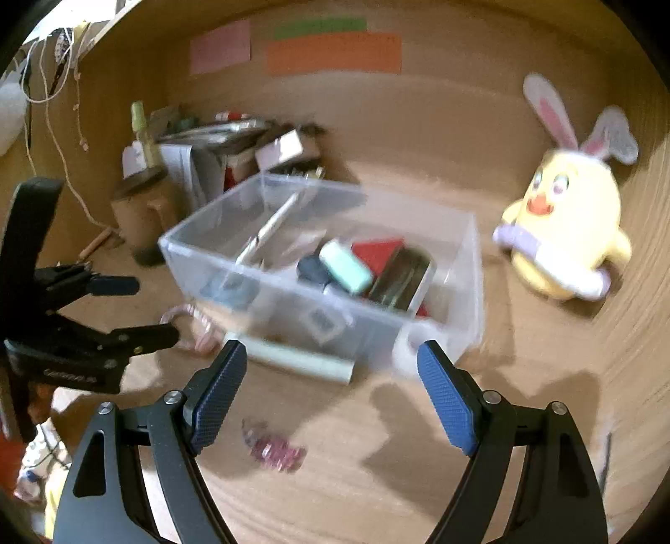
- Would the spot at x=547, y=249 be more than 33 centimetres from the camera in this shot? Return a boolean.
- False
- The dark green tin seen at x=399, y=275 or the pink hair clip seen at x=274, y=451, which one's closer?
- The pink hair clip.
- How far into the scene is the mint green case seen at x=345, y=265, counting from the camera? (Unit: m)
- 0.231 metres.
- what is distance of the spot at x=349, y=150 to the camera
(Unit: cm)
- 35.9 centimetres.
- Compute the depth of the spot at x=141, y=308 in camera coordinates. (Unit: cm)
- 23.6 centimetres.
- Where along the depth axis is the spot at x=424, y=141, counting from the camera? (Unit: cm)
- 31.0 centimetres.
